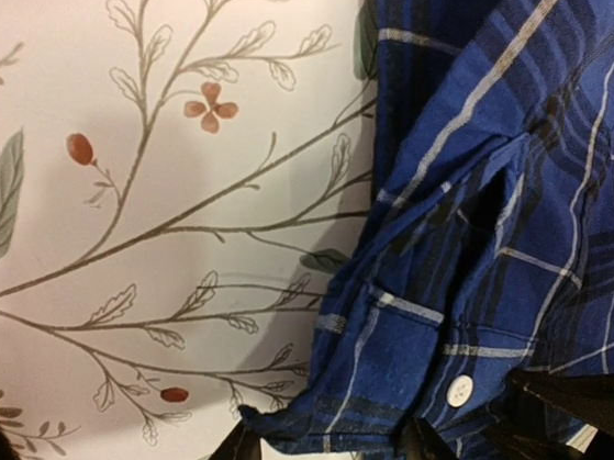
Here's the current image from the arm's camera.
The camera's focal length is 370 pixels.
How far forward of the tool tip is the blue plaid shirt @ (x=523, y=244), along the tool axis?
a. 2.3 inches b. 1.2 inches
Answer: a.
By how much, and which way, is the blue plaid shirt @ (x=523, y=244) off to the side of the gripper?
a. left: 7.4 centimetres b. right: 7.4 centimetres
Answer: b.
